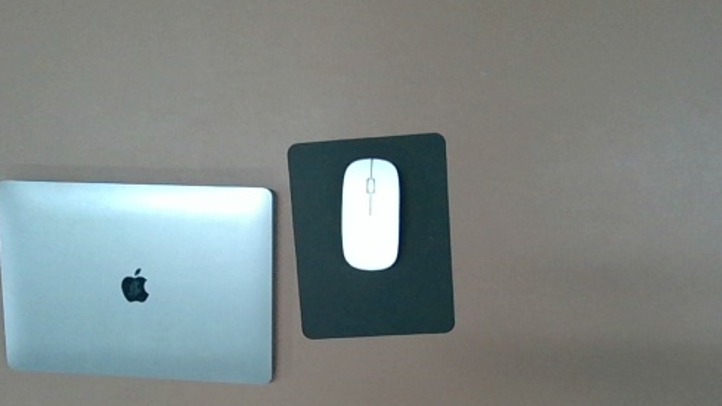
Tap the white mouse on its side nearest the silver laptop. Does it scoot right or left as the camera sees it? right
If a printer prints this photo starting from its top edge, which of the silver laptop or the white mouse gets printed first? the white mouse
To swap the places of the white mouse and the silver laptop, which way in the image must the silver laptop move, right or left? right
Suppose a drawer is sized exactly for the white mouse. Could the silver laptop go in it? no
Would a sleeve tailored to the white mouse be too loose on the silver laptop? no
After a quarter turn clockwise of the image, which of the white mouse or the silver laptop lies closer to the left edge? the silver laptop
